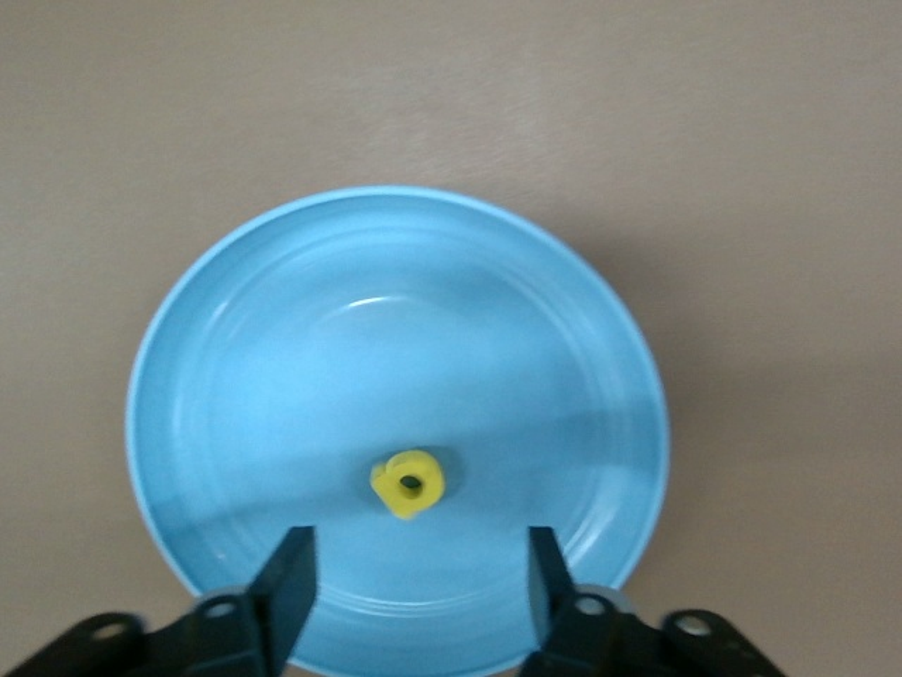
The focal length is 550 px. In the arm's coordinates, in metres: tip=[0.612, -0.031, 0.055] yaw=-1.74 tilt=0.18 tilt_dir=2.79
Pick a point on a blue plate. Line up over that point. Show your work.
Blue plate: pixel (283, 354)
Spot straight below the gripper: (432, 470)
Offset right in the picture ~ -0.056 m
Offset up in the picture ~ 0.045 m
Picture right, in the arm's axes = (cos(yaw), sin(yaw)) = (cos(-1.74), sin(-1.74)) = (-0.168, -0.986)
Picture up, in the arm's axes = (-sin(yaw), cos(yaw)) = (0.986, -0.168)
Move = offset right * picture right + offset up * picture up = -0.056 * (-0.168, -0.986) + 0.045 * (0.986, -0.168) = (0.054, 0.048) m
Goal = tip + move = (0.612, -0.031) + (0.054, 0.048) = (0.666, 0.017) m
Distance to move = sqrt(0.054**2 + 0.048**2) = 0.072 m
Lined up to begin with (within 0.02 m)? 0.072 >= 0.02, so no
